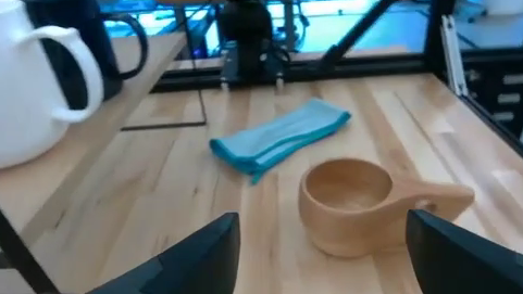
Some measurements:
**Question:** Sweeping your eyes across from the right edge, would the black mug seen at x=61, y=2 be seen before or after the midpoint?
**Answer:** after

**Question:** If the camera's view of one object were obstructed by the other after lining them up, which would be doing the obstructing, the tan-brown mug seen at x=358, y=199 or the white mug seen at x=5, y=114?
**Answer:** the white mug

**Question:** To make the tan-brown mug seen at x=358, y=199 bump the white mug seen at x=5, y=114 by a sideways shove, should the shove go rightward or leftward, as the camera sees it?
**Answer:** leftward

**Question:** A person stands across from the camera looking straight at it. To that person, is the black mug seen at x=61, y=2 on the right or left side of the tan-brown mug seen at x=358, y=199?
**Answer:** right

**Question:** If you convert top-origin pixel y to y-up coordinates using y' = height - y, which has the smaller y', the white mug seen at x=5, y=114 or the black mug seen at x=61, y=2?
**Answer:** the white mug

